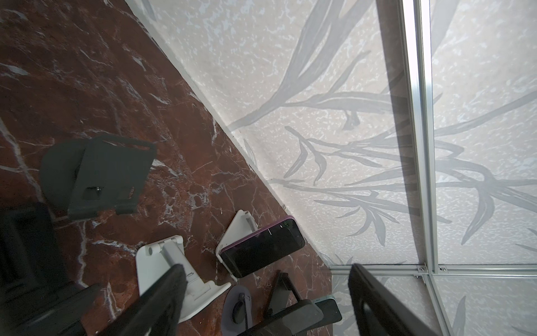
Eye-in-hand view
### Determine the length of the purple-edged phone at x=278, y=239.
It's about 14.3 centimetres long.

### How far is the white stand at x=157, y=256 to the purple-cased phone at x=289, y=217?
Just about 20.2 centimetres.

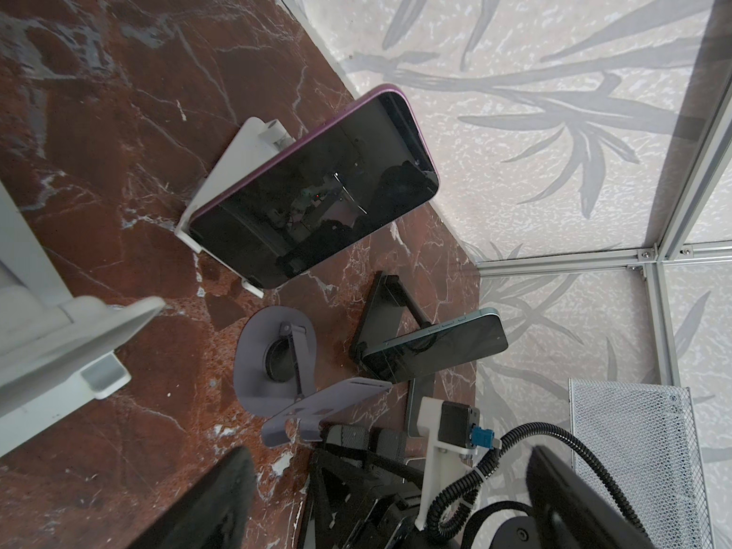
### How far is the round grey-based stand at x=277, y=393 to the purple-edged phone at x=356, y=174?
Just about 18.0 centimetres.

